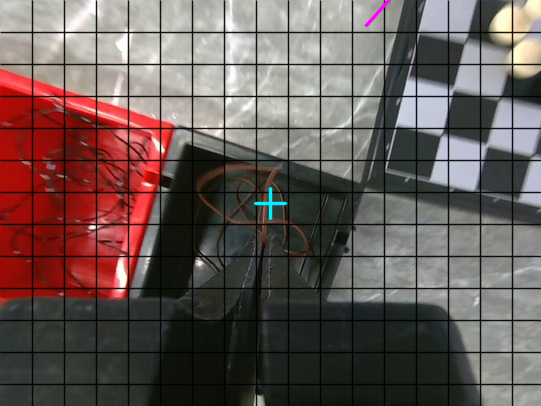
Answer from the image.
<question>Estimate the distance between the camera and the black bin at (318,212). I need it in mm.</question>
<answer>275 mm</answer>
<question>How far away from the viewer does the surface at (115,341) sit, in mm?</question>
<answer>31 mm</answer>
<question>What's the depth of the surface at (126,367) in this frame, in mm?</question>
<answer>30 mm</answer>
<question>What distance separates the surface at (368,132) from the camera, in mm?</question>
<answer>273 mm</answer>
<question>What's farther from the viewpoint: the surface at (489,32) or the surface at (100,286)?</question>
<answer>The surface at (100,286)</answer>
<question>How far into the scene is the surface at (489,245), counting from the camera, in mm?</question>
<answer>278 mm</answer>
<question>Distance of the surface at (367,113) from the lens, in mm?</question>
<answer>272 mm</answer>
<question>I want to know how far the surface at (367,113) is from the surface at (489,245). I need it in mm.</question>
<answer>151 mm</answer>
